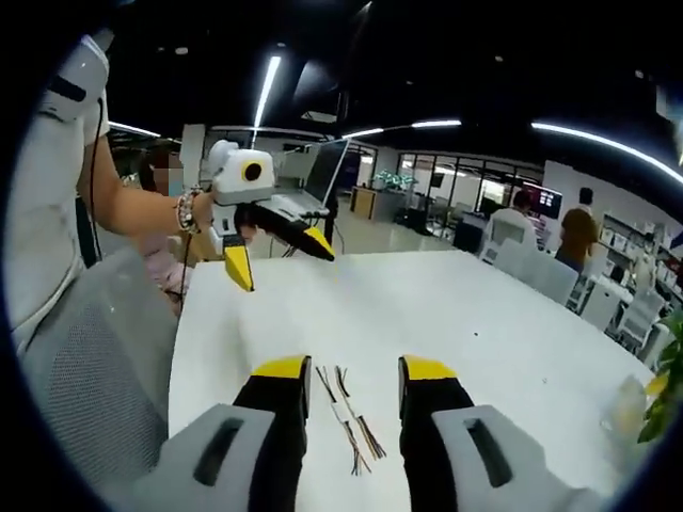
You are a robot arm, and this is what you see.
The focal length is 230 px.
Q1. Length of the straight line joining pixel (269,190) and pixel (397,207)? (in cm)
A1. 558.3

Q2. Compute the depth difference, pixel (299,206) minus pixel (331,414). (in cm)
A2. 49.5

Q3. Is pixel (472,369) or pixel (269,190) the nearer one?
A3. pixel (269,190)

